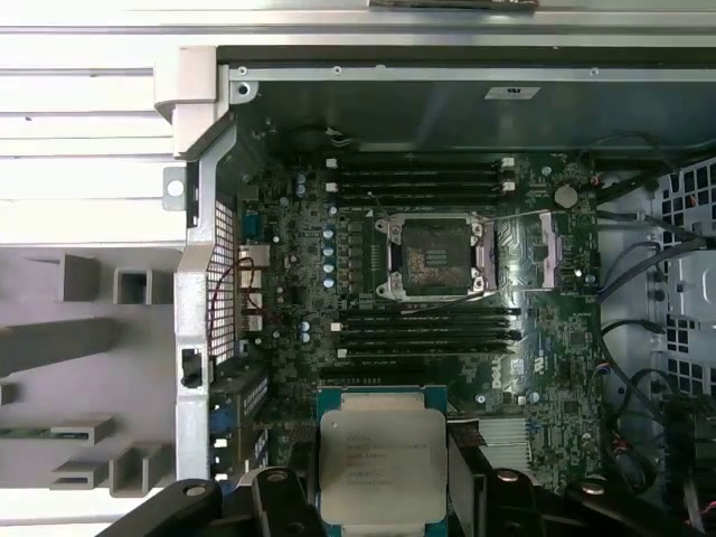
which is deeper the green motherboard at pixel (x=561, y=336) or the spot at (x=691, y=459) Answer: green motherboard at pixel (x=561, y=336)
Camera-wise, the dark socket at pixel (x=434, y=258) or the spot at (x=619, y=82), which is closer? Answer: spot at (x=619, y=82)
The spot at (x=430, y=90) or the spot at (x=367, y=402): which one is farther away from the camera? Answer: spot at (x=430, y=90)
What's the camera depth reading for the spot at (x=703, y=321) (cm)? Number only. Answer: 34.4
